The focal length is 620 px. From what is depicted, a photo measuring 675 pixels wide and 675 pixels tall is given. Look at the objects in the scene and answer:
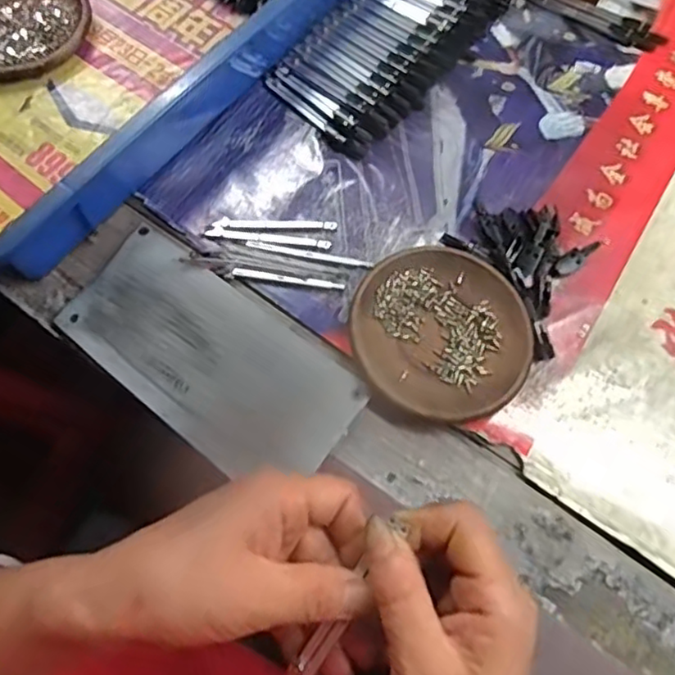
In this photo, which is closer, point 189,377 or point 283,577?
point 283,577

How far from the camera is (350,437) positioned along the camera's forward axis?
0.409 meters

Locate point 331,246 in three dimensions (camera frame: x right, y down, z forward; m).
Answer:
(-0.005, -0.069, 0.448)

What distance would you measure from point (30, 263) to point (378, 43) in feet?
1.037

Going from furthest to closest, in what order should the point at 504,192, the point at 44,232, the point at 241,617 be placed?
the point at 504,192
the point at 44,232
the point at 241,617

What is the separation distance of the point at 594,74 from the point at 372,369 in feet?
1.048

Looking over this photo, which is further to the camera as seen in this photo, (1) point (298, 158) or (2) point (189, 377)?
(1) point (298, 158)

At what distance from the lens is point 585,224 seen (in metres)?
0.461

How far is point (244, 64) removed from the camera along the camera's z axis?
0.471 meters

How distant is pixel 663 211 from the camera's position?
46.6cm

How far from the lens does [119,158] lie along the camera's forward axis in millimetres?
392

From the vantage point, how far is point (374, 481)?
0.404 meters

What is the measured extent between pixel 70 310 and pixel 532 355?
30.6 centimetres

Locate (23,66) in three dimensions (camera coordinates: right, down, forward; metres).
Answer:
(-0.258, -0.222, 0.462)

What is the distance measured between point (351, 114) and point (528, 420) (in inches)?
9.77

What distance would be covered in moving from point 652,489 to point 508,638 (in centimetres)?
16.7

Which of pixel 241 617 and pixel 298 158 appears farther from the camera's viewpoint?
pixel 298 158

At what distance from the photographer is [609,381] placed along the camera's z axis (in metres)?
0.429

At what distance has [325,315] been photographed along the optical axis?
434mm

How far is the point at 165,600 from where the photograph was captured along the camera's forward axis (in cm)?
28.2

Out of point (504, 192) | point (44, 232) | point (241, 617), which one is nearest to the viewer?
point (241, 617)

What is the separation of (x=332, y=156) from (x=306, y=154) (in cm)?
2.1

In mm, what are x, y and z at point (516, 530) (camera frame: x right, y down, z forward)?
(102, 105, 401)
